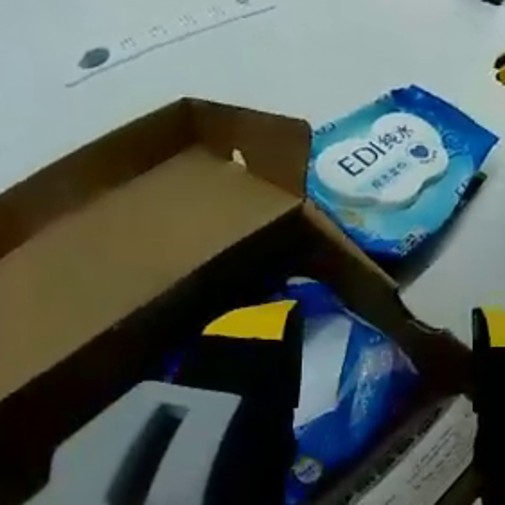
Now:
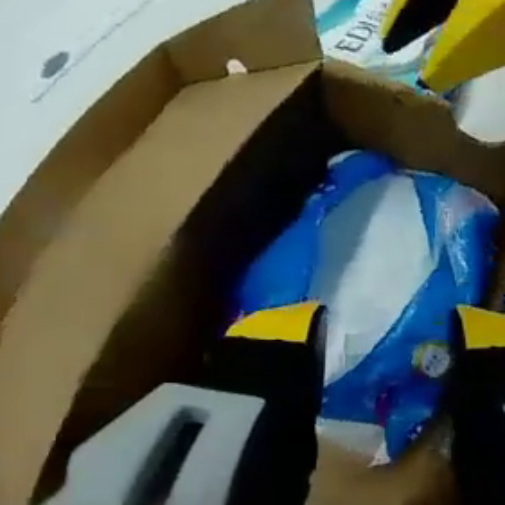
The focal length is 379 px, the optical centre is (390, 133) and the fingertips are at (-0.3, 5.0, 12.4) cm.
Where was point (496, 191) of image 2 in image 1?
[419, 360]
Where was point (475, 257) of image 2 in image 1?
[375, 408]
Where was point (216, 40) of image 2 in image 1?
[230, 125]
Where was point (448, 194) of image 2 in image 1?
[377, 347]
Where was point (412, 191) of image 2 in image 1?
[346, 335]
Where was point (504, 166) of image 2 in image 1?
[426, 348]
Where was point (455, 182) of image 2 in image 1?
[388, 340]
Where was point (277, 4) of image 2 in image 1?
[283, 128]
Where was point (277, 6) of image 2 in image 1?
[282, 129]
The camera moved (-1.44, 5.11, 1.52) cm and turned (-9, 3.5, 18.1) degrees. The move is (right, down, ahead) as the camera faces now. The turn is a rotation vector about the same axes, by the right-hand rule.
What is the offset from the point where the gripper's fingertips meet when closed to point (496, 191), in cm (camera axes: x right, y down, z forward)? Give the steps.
In image 1: (419, 360)
Lens distortion: too large to triangulate
Depth ≈ 16.9 cm
Right of the camera ≈ 4.9 cm
Down from the camera ≈ 2.7 cm
Offset = (right, down, depth) − fingertips = (4.9, 2.7, 16.9) − (-0.3, 5.0, 12.4) = (5.2, -2.3, 4.5) cm
Between the fingers? no
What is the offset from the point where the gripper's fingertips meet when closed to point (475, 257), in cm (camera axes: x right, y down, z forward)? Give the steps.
In image 1: (375, 408)
Lens distortion: too large to triangulate
Depth ≈ 14.9 cm
Right of the camera ≈ 3.5 cm
Down from the camera ≈ 5.2 cm
Offset = (right, down, depth) − fingertips = (3.5, 5.2, 14.9) − (-0.3, 5.0, 12.4) = (3.8, 0.2, 2.5) cm
Between the fingers? no
